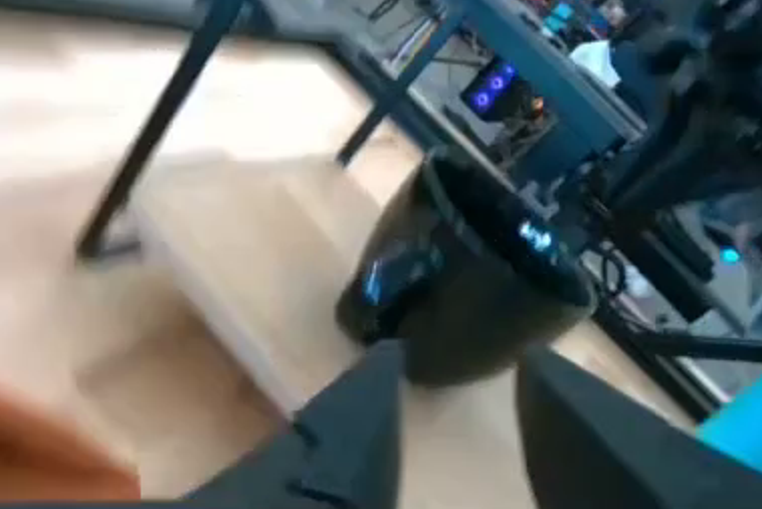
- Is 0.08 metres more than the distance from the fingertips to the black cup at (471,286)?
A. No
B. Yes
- A
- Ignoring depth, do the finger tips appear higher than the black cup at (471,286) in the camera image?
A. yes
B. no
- B
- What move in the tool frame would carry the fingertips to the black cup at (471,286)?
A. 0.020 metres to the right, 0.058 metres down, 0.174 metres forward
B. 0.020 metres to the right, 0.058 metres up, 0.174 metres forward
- A
